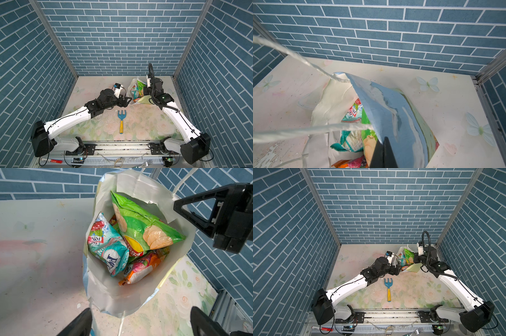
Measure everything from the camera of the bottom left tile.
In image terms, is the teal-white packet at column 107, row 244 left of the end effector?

Yes

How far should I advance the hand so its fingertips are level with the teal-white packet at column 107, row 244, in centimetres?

~13 centimetres

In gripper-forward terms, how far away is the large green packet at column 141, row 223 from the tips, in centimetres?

~14 centimetres

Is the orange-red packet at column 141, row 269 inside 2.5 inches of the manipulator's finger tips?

No

